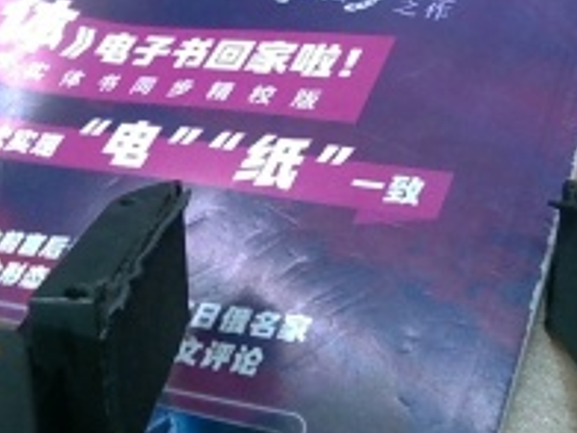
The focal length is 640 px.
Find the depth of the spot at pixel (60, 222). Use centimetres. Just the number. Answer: 12.9
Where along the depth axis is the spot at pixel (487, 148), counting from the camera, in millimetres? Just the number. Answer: 114
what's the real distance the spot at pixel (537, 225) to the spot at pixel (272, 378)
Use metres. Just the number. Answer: 0.050
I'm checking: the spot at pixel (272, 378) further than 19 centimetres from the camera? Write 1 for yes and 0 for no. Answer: 0
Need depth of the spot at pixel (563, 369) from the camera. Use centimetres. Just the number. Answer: 10.0
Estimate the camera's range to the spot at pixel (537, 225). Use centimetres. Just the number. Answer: 10.4
